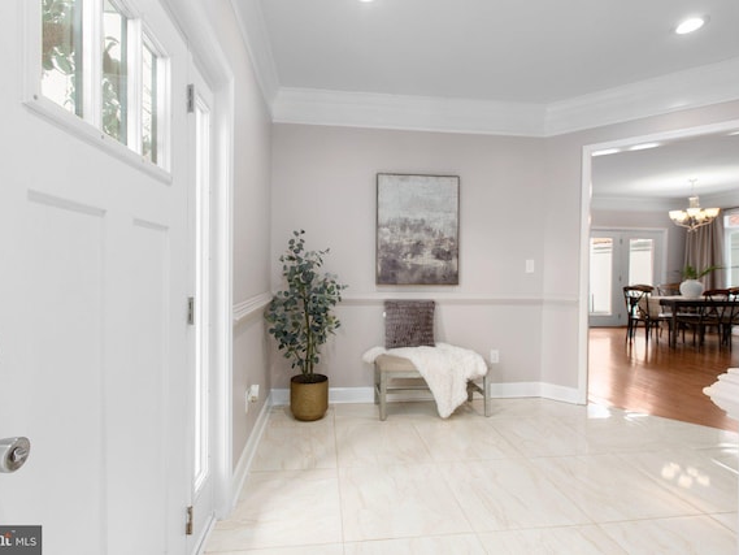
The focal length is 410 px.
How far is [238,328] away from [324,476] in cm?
92

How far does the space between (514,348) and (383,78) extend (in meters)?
2.48

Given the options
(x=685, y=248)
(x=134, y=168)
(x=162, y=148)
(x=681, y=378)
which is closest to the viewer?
(x=134, y=168)

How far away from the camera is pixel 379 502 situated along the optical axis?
197 centimetres

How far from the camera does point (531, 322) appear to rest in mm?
3665

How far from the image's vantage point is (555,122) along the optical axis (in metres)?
3.58

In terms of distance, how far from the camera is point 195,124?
153 cm

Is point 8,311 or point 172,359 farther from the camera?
point 172,359

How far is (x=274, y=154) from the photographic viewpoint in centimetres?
335

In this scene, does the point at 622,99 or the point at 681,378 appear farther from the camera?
the point at 681,378

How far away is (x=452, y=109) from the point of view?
3.49 meters

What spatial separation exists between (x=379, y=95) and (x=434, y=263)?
1438 mm

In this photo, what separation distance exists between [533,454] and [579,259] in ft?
5.71

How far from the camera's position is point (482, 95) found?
3.39m

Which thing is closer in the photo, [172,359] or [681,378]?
[172,359]

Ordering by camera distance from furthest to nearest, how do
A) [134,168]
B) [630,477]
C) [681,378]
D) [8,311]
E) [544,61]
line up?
[681,378], [544,61], [630,477], [134,168], [8,311]

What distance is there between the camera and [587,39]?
8.57 feet

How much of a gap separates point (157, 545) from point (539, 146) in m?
3.76

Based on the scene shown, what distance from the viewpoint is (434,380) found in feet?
9.93

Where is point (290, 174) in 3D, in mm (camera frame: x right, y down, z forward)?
(-645, -835, 3364)

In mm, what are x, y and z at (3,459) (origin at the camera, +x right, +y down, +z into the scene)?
(-491, 244, 553)

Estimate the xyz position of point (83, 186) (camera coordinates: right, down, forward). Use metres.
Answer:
(-0.57, -0.18, 0.82)

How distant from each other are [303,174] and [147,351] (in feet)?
8.16
